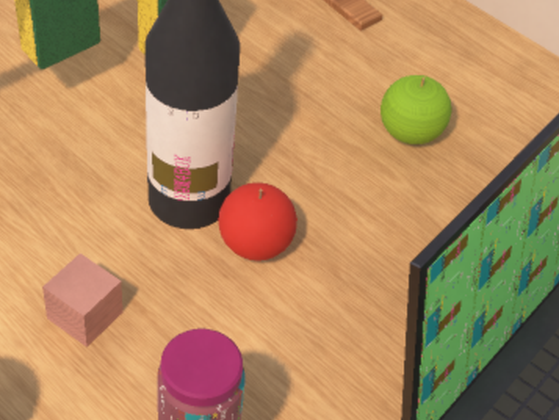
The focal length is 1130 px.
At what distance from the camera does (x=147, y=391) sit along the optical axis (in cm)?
90.5

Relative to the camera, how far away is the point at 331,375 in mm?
929

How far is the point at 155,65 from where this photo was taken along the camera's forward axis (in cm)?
88.0

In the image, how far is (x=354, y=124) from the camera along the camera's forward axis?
3.664 ft

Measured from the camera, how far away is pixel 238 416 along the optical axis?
2.625ft

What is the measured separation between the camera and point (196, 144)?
932mm
